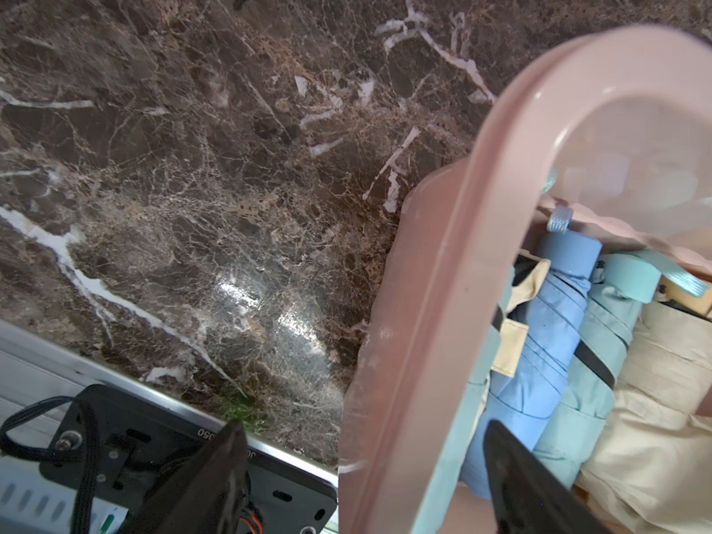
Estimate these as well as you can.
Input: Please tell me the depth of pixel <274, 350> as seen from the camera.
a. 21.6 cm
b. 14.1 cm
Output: a. 21.6 cm
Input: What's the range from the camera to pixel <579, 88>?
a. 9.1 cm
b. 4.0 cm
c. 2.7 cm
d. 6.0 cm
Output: d. 6.0 cm
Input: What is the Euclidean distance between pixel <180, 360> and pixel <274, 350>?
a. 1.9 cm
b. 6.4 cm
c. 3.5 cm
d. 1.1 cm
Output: b. 6.4 cm
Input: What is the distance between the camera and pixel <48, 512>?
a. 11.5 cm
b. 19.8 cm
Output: b. 19.8 cm
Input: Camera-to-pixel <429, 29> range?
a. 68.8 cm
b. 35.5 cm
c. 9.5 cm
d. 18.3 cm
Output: d. 18.3 cm
